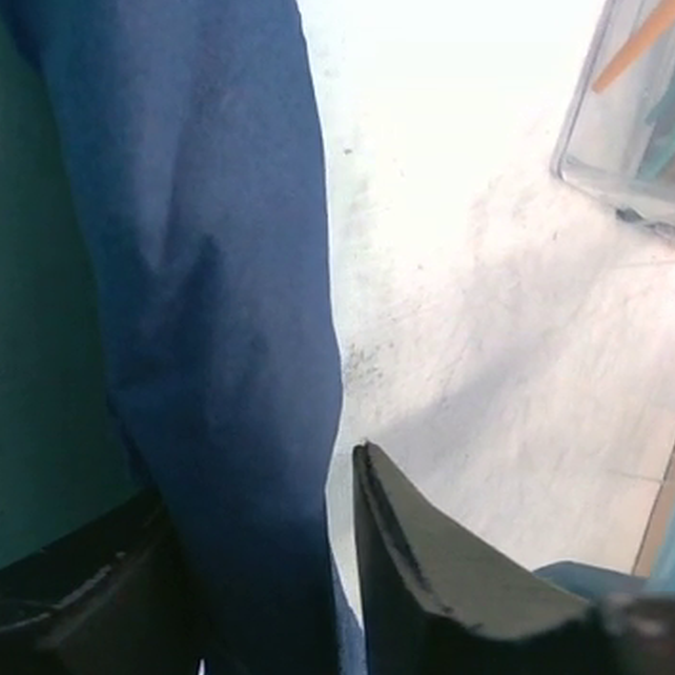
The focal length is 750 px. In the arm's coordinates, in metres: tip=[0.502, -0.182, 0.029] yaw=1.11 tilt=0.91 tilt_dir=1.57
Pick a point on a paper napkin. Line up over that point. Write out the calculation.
Paper napkin: pixel (210, 248)
Where the gripper would land: (236, 430)
Offset right in the picture ~ -0.027 m
Offset up in the picture ~ 0.054 m
Picture right, in the arm's axes = (cos(yaw), sin(yaw)) = (cos(1.11), sin(1.11)) = (0.445, 0.896)
Picture up, in the arm's axes = (-sin(yaw), cos(yaw)) = (-0.896, 0.445)
Move = offset right * picture right + offset up * picture up = -0.027 * (0.445, 0.896) + 0.054 * (-0.896, 0.445) = (-0.060, 0.000) m
Goal = tip + move = (0.502, -0.182) + (-0.060, 0.000) = (0.442, -0.182) m
Distance to move = sqrt((-0.060)**2 + 0.000**2) = 0.060 m
Already lined up (within 0.02 m)? 0.060 >= 0.02, so no
